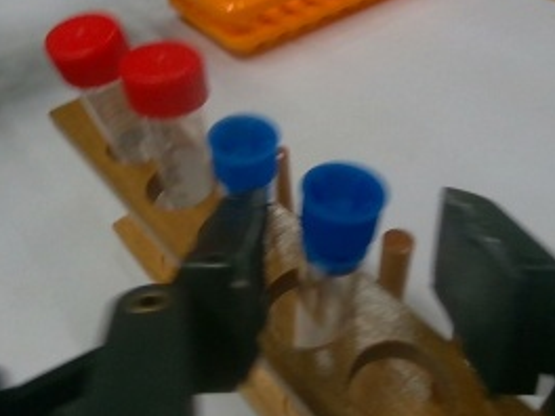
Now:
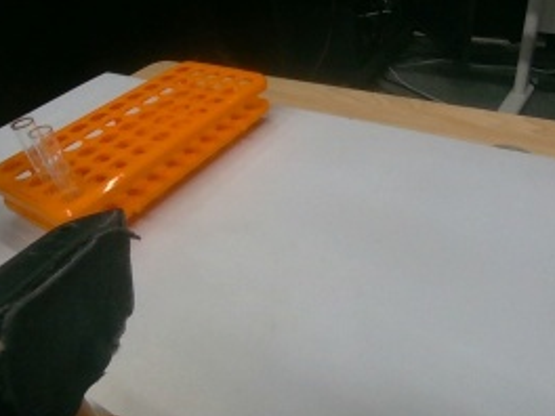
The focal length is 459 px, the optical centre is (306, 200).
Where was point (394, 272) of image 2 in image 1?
[551, 140]
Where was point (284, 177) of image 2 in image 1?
[444, 33]
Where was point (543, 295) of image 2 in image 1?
out of view
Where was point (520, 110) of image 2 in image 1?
out of view
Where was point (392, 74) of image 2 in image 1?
hidden
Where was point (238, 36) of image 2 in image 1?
out of view
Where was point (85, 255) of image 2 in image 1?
on the gripper
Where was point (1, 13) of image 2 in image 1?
out of view
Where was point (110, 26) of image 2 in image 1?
out of view
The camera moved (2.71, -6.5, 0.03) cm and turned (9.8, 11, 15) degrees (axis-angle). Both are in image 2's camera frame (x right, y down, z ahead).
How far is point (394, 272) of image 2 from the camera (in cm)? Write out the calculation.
Match in image 1: (551, 140)
Lens distortion: small
Without the rotation = (551, 140) rotated by (-9.8, -11, -15) degrees = (433, 175)
Disparity in y = 175 - 272 = -97 px
Pixels from centre = 175 - 200 = -25 px
Depth = (focal length × move down - pixels from centre × move ahead) / disparity = (459 × (-6.5) - (-25) × 0.03) / (-97) = (-2983.5 - (-0.75)) / (-97) = -2982.75 / (-97) = 30.8 cm
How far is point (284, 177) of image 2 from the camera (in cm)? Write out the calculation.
Match in image 1: (444, 33)
Lens distortion: small
Without the rotation = (444, 33) rotated by (-9.8, -11, -15) degrees = (315, 104)
Disparity in y = 104 - 177 = -73 px
Pixels from centre = 104 - 200 = -96 px
Depth = (focal length × move down - pixels from centre × move ahead) / disparity = (459 × (-6.5) - (-96) × 0.03) / (-73) = (-2983.5 - (-2.88)) / (-73) = -2980.62 / (-73) = 40.8 cm
